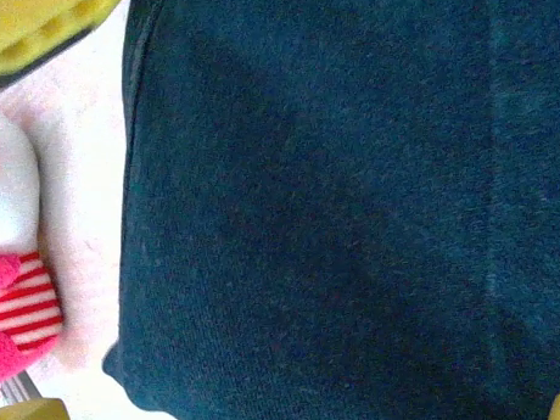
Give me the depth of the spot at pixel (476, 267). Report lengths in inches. Roughly 4.2in from the viewpoint.
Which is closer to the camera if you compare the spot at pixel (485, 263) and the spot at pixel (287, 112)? I'd say the spot at pixel (485, 263).
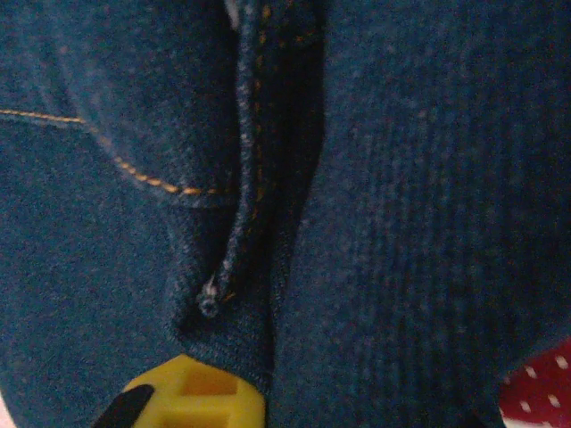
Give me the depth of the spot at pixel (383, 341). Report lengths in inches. Roughly 2.0in from the viewpoint.
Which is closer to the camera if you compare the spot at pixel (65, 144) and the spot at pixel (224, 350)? I'd say the spot at pixel (224, 350).
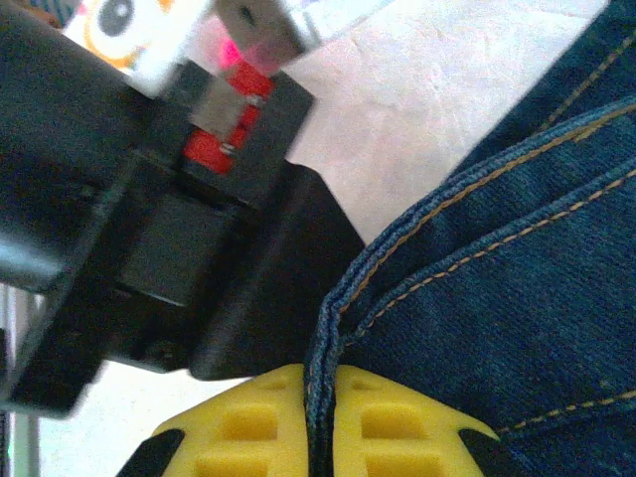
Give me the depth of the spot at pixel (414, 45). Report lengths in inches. Roughly 7.1in from the viewpoint.
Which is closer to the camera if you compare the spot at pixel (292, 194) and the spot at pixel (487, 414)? I'd say the spot at pixel (292, 194).
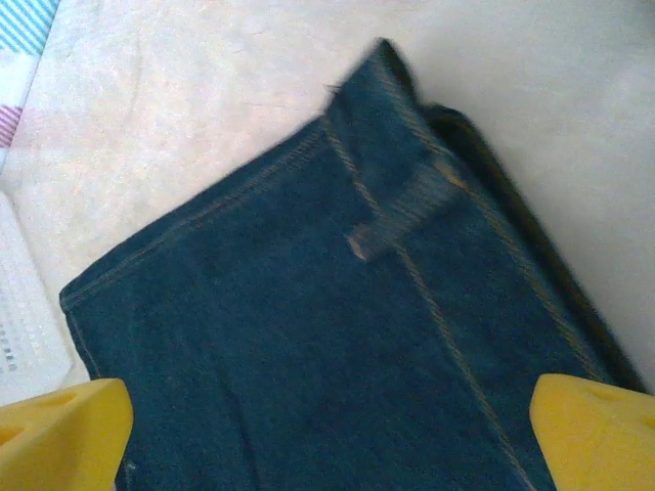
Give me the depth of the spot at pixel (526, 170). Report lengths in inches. Roughly 5.9in from the viewpoint.
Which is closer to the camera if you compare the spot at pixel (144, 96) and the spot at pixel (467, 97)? I'd say the spot at pixel (467, 97).
